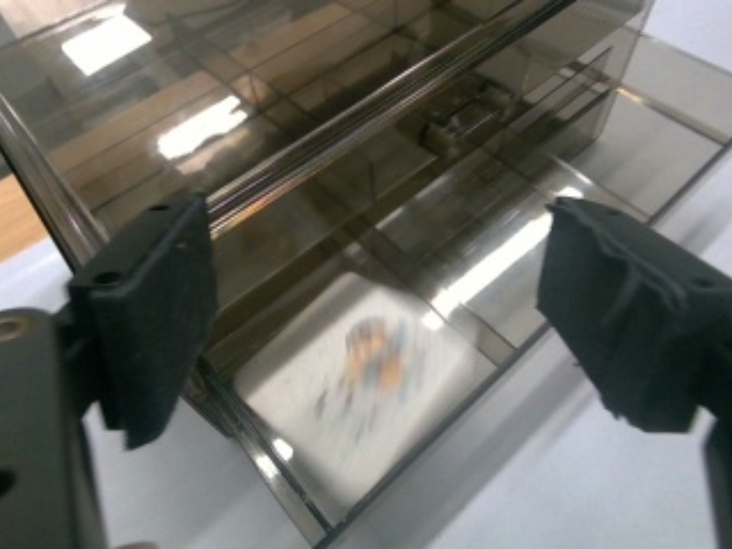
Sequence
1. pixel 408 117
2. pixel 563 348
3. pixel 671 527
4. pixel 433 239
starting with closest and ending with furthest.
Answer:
1. pixel 408 117
2. pixel 671 527
3. pixel 563 348
4. pixel 433 239

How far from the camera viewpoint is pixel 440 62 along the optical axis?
5.64 inches

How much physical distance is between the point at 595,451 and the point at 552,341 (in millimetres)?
44

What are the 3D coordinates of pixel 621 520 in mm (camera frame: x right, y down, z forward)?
(84, 81, 166)

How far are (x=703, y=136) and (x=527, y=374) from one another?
0.422ft

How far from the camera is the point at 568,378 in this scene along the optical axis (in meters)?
0.20

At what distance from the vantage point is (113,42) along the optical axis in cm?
17.7

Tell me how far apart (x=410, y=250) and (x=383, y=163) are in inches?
3.22

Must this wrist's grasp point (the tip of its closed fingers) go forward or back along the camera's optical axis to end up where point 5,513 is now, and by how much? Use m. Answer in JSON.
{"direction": "back", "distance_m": 0.065}

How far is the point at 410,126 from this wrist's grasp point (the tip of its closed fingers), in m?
0.06

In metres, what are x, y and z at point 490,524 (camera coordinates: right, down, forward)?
(0.042, 0.084, 0.168)

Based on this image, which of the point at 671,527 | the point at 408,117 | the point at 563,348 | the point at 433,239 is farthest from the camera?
the point at 433,239

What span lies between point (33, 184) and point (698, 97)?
0.812ft

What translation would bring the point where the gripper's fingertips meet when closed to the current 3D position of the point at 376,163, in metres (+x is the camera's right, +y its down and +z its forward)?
(0.003, -0.029, 0.041)

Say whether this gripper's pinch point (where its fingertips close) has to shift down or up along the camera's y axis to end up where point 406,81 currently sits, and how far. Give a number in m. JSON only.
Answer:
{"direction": "up", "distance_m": 0.049}

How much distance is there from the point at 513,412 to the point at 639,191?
131 millimetres

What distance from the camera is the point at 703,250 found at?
0.730 ft

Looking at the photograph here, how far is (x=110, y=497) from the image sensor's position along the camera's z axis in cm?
17.8

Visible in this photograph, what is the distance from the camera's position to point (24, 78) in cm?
16.6

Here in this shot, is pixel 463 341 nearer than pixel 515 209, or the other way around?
pixel 463 341

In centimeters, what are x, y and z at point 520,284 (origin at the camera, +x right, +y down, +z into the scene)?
(6.7, 0.4, 22.0)

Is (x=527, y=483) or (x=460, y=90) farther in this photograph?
(x=527, y=483)

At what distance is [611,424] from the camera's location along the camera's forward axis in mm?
184

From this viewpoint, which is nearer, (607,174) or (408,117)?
(408,117)

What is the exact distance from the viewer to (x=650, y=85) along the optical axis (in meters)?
0.22

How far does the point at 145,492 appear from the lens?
0.18 m
